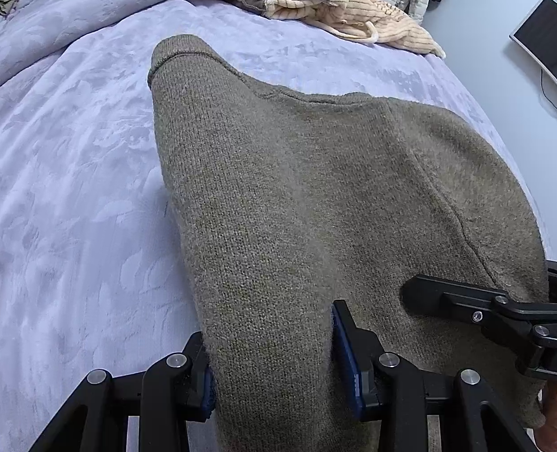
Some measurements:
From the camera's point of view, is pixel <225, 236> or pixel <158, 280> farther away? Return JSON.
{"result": "pixel <158, 280>"}
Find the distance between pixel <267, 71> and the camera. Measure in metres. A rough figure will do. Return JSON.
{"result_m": 0.37}
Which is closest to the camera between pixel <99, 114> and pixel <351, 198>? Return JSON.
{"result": "pixel <351, 198>"}
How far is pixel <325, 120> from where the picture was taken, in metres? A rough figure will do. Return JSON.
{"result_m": 0.18}
